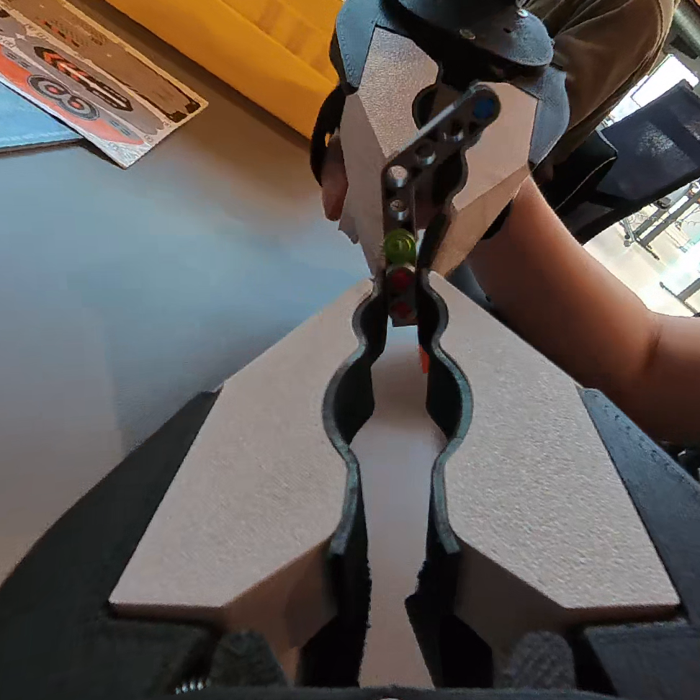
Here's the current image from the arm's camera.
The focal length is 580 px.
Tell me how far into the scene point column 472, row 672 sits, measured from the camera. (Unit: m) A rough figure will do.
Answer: 0.22 m.
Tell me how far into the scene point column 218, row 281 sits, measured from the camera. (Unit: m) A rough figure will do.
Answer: 0.29 m.
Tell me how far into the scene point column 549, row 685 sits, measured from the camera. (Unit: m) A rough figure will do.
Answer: 0.06 m.
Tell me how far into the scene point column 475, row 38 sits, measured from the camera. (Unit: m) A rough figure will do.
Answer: 0.21 m.
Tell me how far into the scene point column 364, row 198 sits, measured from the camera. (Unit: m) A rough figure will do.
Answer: 0.17 m.
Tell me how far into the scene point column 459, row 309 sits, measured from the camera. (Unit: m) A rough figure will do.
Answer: 0.12 m.
